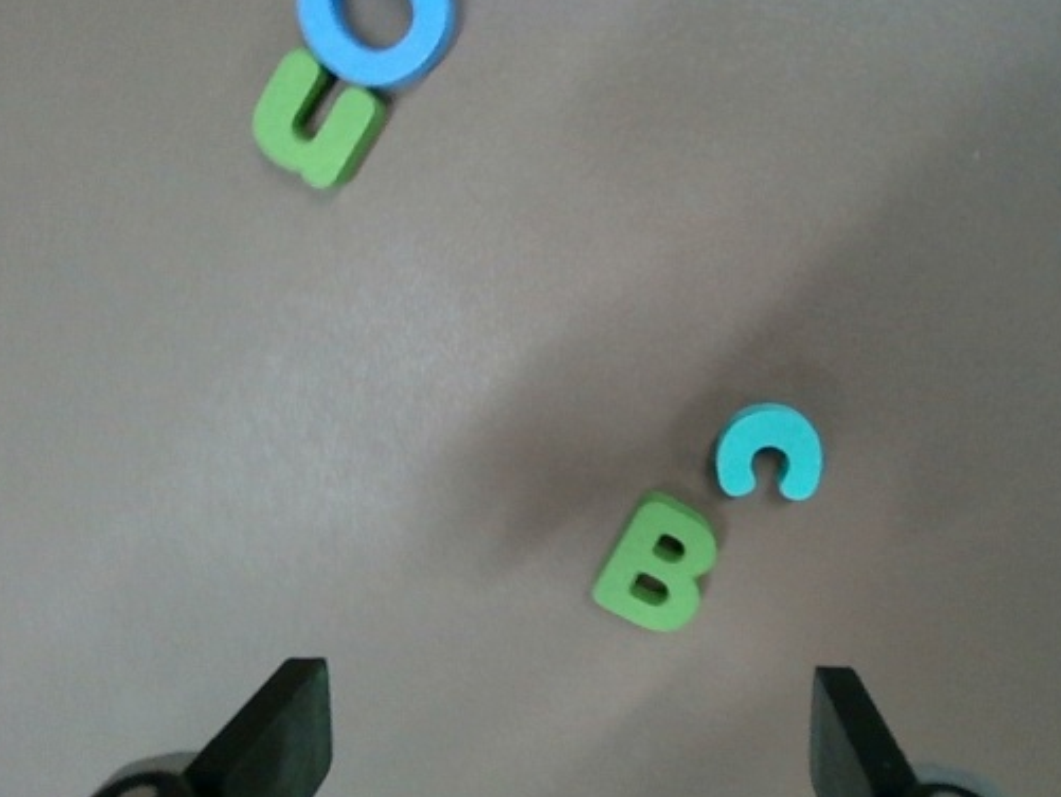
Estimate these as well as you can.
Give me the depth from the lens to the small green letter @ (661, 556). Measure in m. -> ~0.200 metres
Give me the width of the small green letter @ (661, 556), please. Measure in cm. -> ~2.2 centimetres
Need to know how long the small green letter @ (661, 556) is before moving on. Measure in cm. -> ~3.2 centimetres
